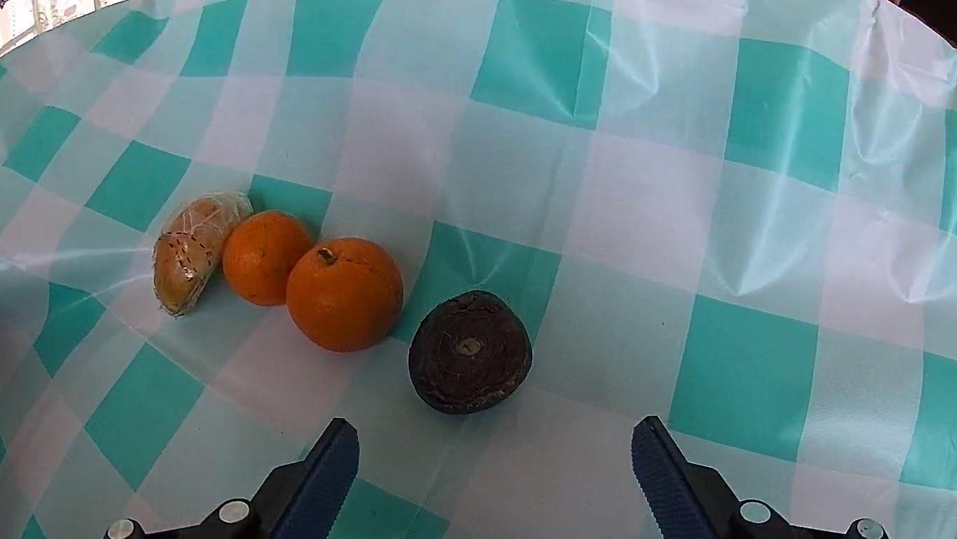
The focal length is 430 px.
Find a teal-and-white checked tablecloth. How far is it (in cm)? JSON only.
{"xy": [738, 367], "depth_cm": 14.9}
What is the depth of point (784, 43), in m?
0.123
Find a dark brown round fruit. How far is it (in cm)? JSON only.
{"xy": [470, 351], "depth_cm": 14.1}
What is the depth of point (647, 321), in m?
0.163
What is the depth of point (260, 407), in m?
0.146
